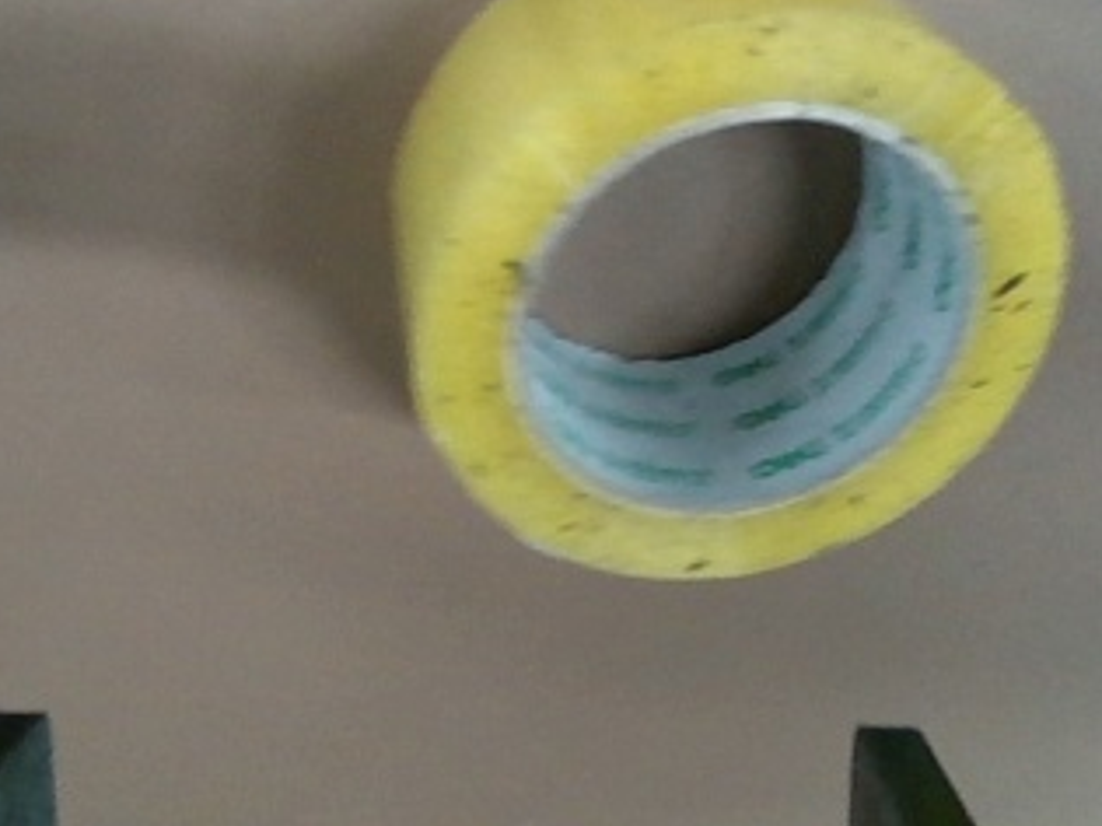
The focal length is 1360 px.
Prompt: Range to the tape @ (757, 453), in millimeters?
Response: 259 millimeters.

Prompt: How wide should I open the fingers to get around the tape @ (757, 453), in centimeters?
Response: 11.9 centimeters.

